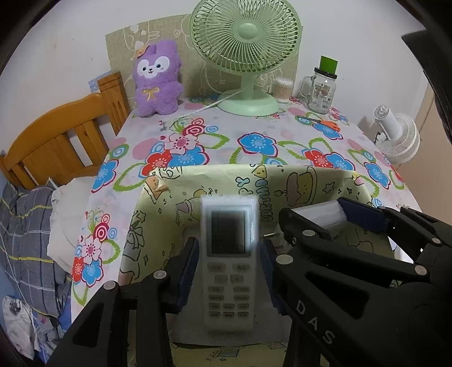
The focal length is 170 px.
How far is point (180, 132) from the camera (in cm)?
34.1
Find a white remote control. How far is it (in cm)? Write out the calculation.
Position in the image: (229, 231)
Edges: (201, 263), (256, 263)
Apparent span = 256 - 201 = 55 px
True span: about 3.4 cm
Distance = focal length * true span / apparent span = 170 * 3.4 / 55 = 10.5 cm
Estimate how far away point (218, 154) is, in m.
0.293
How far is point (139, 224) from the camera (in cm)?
10.4
